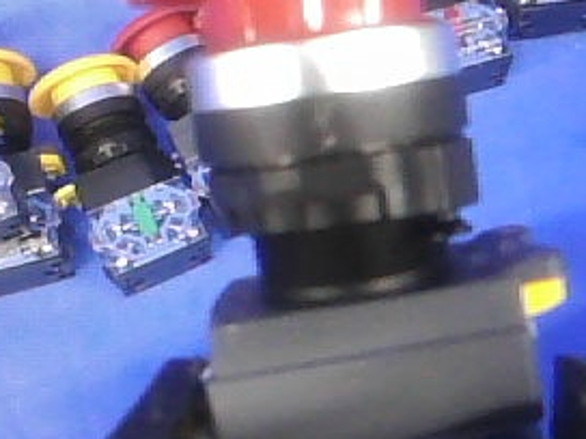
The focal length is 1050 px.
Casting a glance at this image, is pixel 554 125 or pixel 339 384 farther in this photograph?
pixel 554 125

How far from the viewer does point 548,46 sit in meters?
0.388

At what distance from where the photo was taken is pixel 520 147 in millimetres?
378

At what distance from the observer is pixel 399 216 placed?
0.103 m

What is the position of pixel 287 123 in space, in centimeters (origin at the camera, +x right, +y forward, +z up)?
(-0.1, 10.2, 0.9)

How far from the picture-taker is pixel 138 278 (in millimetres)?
354

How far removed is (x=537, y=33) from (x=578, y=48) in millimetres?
17

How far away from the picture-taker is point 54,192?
1.173 ft

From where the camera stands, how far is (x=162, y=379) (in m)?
0.114

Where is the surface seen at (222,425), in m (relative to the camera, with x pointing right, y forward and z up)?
(-0.007, 0.106, -0.020)

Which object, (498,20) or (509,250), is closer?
(509,250)

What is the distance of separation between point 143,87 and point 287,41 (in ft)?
0.892

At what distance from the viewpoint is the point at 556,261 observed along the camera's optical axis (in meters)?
0.114

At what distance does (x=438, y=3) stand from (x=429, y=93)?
0.895 ft

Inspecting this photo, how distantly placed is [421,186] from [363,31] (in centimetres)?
1.6

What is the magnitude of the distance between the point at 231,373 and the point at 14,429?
26.6 centimetres

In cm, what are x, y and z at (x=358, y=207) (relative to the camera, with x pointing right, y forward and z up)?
(0.6, 10.2, 0.1)

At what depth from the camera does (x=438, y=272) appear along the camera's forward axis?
110 mm

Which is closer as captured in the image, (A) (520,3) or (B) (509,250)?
(B) (509,250)

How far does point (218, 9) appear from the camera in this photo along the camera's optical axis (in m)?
0.106

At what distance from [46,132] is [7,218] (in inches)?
2.52
